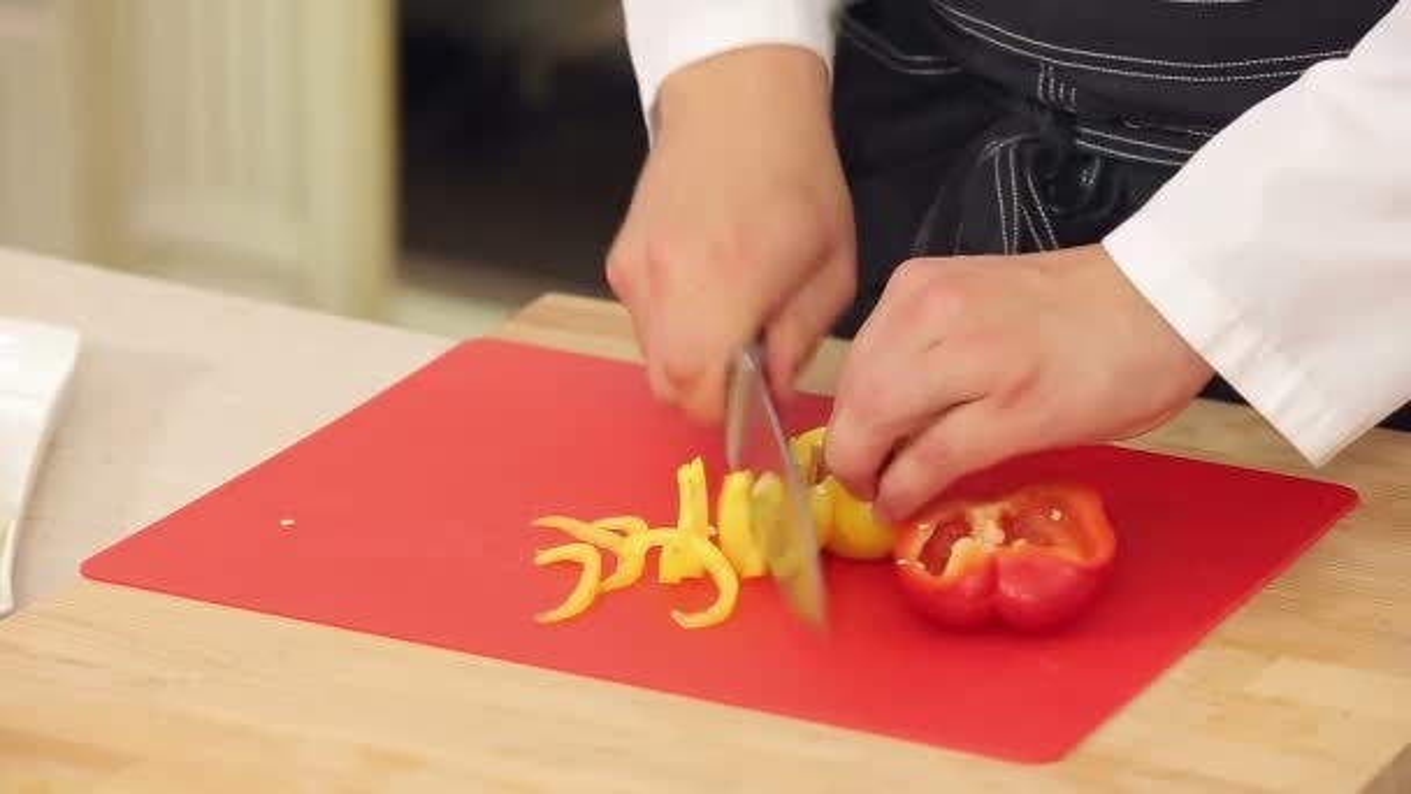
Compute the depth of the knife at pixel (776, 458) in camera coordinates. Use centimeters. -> 165.5 cm
